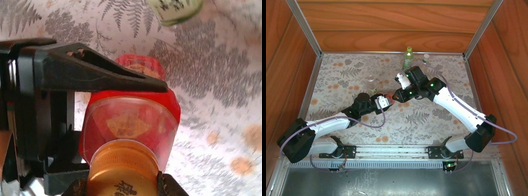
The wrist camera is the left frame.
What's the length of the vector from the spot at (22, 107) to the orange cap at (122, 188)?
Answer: 8.0 cm
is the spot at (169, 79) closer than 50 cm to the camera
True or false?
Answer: True
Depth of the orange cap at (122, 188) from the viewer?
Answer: 8.3 cm
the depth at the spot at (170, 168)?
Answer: 30.6 cm
